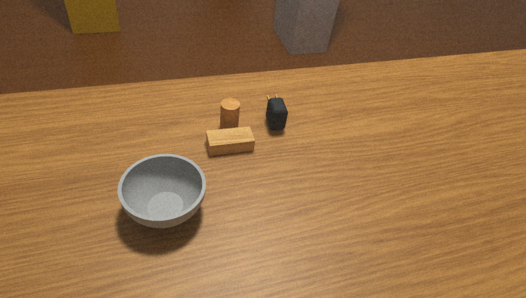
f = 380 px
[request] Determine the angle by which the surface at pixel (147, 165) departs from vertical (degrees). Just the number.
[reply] 9
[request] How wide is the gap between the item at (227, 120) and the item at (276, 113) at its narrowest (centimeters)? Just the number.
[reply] 4
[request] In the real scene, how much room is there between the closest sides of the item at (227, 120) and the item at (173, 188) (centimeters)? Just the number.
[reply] 10
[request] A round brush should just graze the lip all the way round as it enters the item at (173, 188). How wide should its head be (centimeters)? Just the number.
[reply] 8
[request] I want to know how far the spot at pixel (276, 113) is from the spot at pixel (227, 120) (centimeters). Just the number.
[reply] 7
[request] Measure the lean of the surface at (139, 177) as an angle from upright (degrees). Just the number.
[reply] 24
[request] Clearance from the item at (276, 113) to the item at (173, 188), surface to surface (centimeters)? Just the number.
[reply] 14
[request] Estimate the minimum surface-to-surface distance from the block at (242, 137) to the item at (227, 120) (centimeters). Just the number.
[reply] 1
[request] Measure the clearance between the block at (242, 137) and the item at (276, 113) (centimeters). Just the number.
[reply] 3
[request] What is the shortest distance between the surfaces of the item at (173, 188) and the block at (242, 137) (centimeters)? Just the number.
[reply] 5
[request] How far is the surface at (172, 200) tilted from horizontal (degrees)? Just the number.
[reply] 0
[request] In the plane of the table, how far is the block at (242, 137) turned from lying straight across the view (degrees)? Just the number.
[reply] 15
